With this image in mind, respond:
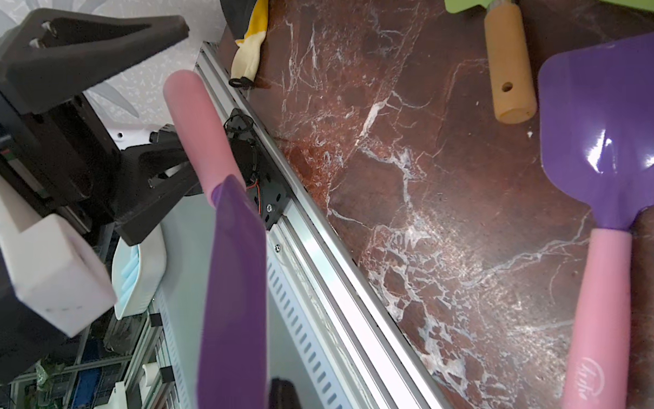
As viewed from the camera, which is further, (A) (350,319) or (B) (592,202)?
(A) (350,319)

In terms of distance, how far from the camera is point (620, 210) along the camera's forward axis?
24.0 cm

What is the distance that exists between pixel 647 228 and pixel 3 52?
0.333 meters

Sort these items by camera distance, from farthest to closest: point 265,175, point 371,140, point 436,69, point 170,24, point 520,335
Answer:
point 265,175 > point 371,140 > point 436,69 > point 520,335 > point 170,24

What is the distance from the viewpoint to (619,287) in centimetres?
23.3

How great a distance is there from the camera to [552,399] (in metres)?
0.269

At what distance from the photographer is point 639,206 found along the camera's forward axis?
23.7 cm

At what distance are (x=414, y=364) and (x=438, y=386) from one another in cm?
2.3

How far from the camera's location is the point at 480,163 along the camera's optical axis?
0.997 ft

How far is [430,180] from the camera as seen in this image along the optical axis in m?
0.332

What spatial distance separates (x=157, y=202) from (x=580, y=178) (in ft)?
0.838

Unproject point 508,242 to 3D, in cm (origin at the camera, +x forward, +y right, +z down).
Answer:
(28.9, 12.5, 2.4)

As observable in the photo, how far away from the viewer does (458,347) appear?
1.022ft

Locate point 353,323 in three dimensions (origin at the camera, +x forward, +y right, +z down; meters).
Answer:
(0.384, 0.022, 0.111)

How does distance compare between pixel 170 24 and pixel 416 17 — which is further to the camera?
pixel 416 17

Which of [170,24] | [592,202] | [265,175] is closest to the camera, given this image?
[170,24]

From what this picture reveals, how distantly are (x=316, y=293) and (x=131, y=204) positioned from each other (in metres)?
0.267

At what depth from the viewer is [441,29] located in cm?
32.9

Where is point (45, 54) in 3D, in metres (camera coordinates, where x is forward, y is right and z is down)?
(0.129, -0.115, -0.057)

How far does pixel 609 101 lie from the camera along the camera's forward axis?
238 mm

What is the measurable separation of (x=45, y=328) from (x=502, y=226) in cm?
28.5

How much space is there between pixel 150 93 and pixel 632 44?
72.4 centimetres

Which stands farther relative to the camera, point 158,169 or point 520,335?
point 520,335
